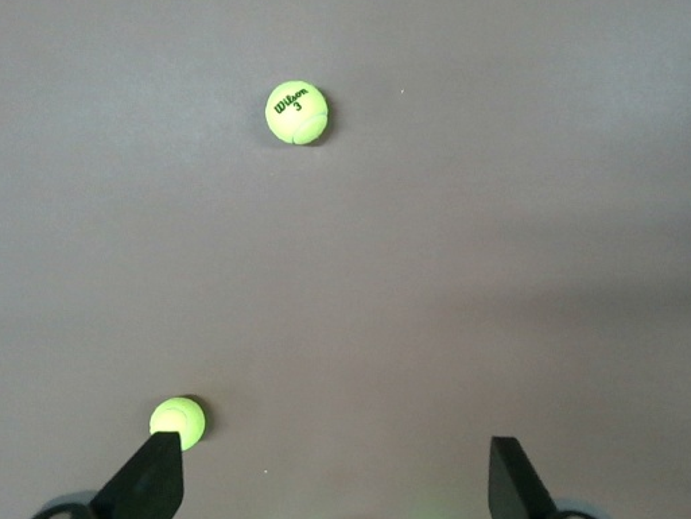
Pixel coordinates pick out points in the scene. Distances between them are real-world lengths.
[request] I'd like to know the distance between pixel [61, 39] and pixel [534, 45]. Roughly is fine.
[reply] 55 centimetres
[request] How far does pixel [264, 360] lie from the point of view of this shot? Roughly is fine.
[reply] 69 centimetres
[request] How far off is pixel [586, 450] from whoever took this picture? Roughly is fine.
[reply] 68 centimetres
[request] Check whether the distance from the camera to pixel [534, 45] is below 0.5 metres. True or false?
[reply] False
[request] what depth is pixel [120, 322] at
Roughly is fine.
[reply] 69 centimetres
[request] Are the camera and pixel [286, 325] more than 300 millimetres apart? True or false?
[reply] True
